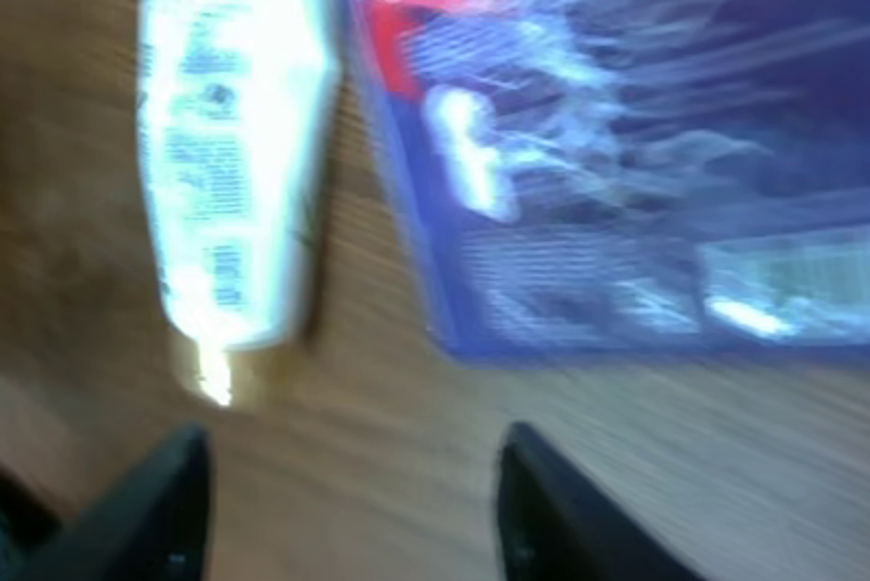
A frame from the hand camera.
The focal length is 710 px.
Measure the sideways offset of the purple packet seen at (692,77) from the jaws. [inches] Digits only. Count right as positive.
2.5
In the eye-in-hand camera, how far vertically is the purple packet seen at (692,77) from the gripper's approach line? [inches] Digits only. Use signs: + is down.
-1.5
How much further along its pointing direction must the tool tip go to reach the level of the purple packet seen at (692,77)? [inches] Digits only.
2.2
